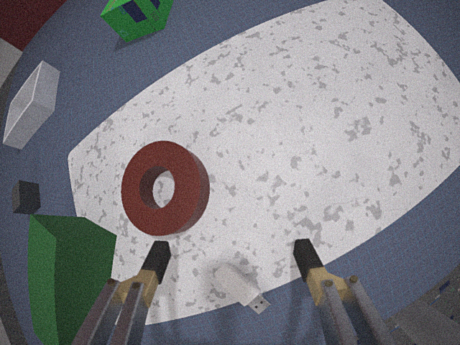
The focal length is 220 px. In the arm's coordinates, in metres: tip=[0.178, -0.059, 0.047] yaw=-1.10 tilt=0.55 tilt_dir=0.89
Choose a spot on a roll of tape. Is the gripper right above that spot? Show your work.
Roll of tape: pixel (184, 196)
Spot straight below the gripper: (237, 246)
Gap right in the image ≈ -0.032 m
Gap up in the image ≈ 0.036 m
Image right, in the arm's axes = (cos(yaw), sin(yaw)) = (cos(-1.10), sin(-1.10)) = (0.454, -0.891)
Image up, in the arm's axes = (-sin(yaw), cos(yaw)) = (0.891, 0.454)
Move = gap right × image right + gap up × image up = -0.032 × (0.454, -0.891) + 0.036 × (0.891, 0.454) = (0.018, 0.045) m
New position = tip + move = (0.178, -0.059) + (0.018, 0.045) = (0.196, -0.014) m
Distance to move = √(0.018² + 0.045²) = 0.048 m
Lined up (within 0.02 m)? 0.048 ≥ 0.02, so no
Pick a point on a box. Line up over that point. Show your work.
Box: pixel (136, 16)
Spot straight below the gripper: (237, 246)
Gap right in the image ≈ -0.107 m
Gap up in the image ≈ 0.240 m
Image right, in the arm's axes = (cos(yaw), sin(yaw)) = (cos(-1.10), sin(-1.10)) = (0.454, -0.891)
Image up, in the arm's axes = (-sin(yaw), cos(yaw)) = (0.891, 0.454)
Move = gap right × image right + gap up × image up = -0.107 × (0.454, -0.891) + 0.240 × (0.891, 0.454) = (0.165, 0.204) m
New position = tip + move = (0.178, -0.059) + (0.165, 0.204) = (0.343, 0.145) m
Distance to move = √(0.165² + 0.204²) = 0.262 m
Already lined up (within 0.02 m)? 0.262 ≥ 0.02, so no
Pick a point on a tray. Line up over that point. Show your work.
Tray: pixel (35, 108)
Spot straight below the gripper: (237, 246)
Gap right in the image ≈ -0.306 m
Gap up in the image ≈ 0.169 m
Image right, in the arm's axes = (cos(yaw), sin(yaw)) = (cos(-1.10), sin(-1.10)) = (0.454, -0.891)
Image up, in the arm's axes = (-sin(yaw), cos(yaw)) = (0.891, 0.454)
Move = gap right × image right + gap up × image up = -0.306 × (0.454, -0.891) + 0.169 × (0.891, 0.454) = (0.012, 0.349) m
New position = tip + move = (0.178, -0.059) + (0.012, 0.349) = (0.190, 0.290) m
Distance to move = √(0.012² + 0.349²) = 0.349 m
Already lined up (within 0.02 m)? 0.349 ≥ 0.02, so no
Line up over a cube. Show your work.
Cube: pixel (25, 198)
Spot straight below the gripper: (237, 246)
Gap right in the image ≈ -0.294 m
Gap up in the image ≈ 0.032 m
Image right, in the arm's axes = (cos(yaw), sin(yaw)) = (cos(-1.10), sin(-1.10)) = (0.454, -0.891)
Image up, in the arm's axes = (-sin(yaw), cos(yaw)) = (0.891, 0.454)
Move = gap right × image right + gap up × image up = -0.294 × (0.454, -0.891) + 0.032 × (0.891, 0.454) = (-0.105, 0.276) m
New position = tip + move = (0.178, -0.059) + (-0.105, 0.276) = (0.073, 0.217) m
Distance to move = √((-0.105)² + 0.276²) = 0.295 m
Already lined up (within 0.02 m)? 0.295 ≥ 0.02, so no
